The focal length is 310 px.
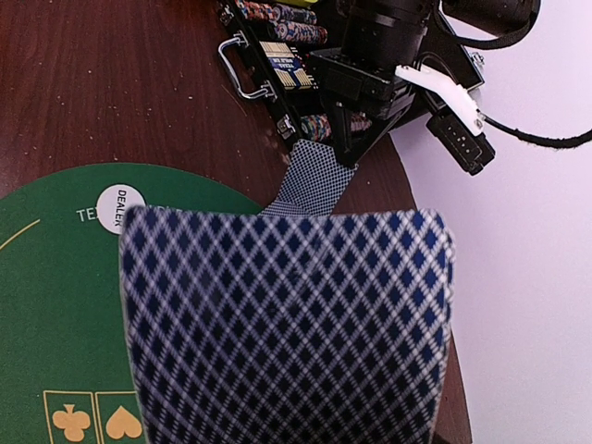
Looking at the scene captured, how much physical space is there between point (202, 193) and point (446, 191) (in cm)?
44.3

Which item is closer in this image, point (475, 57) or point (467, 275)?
point (475, 57)

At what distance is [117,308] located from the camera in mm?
228

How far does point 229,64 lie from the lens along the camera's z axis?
38.3 centimetres

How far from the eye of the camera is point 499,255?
1.577 feet

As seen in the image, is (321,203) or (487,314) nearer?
(321,203)

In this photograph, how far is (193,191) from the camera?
30.8 centimetres

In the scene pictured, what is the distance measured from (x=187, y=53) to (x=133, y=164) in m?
0.183

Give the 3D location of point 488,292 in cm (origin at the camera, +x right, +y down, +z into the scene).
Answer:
(34.9, 13.5, 49.8)

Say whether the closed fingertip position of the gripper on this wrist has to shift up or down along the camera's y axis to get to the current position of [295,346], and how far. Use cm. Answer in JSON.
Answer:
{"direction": "up", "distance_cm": 3.4}

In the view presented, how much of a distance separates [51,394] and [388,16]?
373mm

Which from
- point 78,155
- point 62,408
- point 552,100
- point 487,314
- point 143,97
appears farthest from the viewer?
point 487,314

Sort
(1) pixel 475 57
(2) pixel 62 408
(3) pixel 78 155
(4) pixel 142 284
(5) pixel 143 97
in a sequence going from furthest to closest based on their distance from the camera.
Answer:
1. (1) pixel 475 57
2. (5) pixel 143 97
3. (3) pixel 78 155
4. (2) pixel 62 408
5. (4) pixel 142 284

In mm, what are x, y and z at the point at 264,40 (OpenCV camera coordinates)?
(-55, -274, 424)

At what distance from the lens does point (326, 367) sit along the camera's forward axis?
5.0 centimetres

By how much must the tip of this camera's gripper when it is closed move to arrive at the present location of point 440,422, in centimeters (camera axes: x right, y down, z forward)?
(25.4, 31.3, 35.6)

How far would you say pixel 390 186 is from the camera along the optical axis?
0.548 meters

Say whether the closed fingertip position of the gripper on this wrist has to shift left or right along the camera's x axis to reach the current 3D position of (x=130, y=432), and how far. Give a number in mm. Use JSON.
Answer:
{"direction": "left", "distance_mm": 144}

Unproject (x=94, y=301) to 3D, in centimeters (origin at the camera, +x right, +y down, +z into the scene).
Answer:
(-17.1, 6.8, 21.7)

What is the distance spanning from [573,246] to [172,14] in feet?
2.350

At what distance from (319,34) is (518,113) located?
0.377 metres

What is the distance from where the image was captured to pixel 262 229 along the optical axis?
0.048 m

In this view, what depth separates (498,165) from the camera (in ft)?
1.533

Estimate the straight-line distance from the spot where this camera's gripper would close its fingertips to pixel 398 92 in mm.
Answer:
186

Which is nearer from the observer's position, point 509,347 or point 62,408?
point 62,408

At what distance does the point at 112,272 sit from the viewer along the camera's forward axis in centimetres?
23.4

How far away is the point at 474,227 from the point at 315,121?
34.8 centimetres
